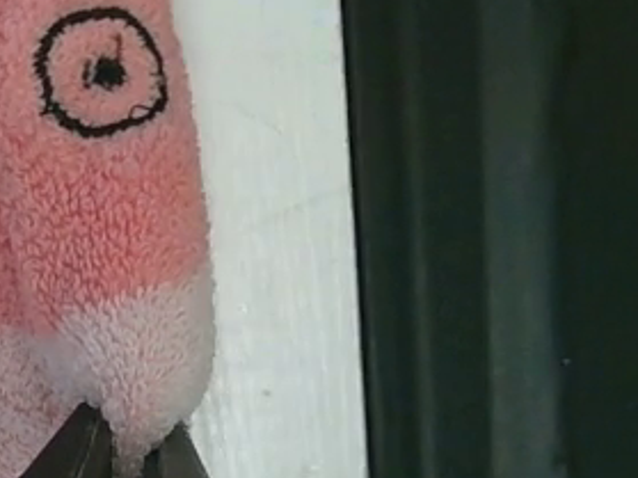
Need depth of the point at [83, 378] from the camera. It's about 133 millimetres away.
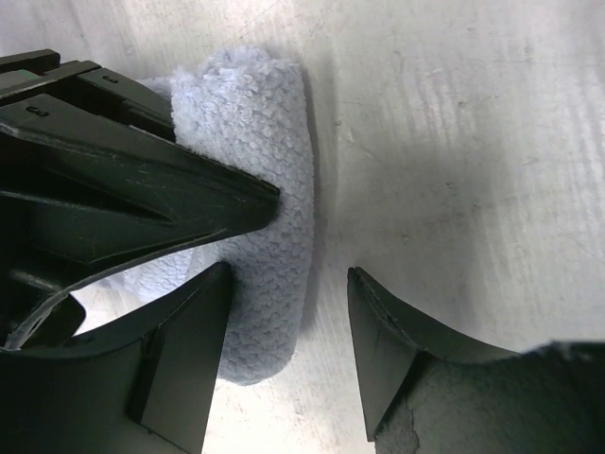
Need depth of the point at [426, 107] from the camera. It's about 120 millimetres away.
